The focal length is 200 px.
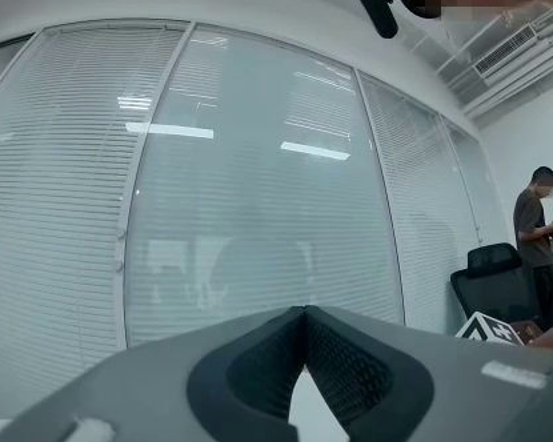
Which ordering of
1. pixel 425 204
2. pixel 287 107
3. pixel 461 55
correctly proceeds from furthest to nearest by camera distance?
pixel 461 55 > pixel 425 204 > pixel 287 107

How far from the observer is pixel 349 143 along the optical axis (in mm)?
931

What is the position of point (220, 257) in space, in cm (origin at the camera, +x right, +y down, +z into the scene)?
(-18.3, 12.0, 65.5)

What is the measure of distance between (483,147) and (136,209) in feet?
11.523

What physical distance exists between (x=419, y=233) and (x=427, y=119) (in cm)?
114.6

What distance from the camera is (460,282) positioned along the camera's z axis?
0.849 metres

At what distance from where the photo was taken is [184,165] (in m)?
0.685

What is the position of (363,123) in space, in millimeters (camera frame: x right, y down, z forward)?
(487, -567, 1004)

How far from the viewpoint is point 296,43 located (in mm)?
992

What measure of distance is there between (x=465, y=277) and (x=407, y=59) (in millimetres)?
2305

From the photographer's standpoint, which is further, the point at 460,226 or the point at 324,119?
the point at 460,226

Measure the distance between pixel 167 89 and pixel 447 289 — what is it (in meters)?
1.779

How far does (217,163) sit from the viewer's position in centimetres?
72.1

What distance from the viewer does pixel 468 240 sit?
43.08 inches

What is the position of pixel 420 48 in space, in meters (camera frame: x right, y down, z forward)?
(1.739, -2.197, 1.607)

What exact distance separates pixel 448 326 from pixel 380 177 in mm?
987

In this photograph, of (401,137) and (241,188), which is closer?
(241,188)

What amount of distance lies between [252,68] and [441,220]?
4.717 feet

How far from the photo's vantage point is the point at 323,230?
0.777 metres

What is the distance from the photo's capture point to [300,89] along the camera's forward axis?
0.926 meters

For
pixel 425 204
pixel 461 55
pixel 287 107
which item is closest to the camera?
pixel 287 107

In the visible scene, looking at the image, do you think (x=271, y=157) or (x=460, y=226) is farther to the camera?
(x=460, y=226)

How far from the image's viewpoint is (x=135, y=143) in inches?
25.00
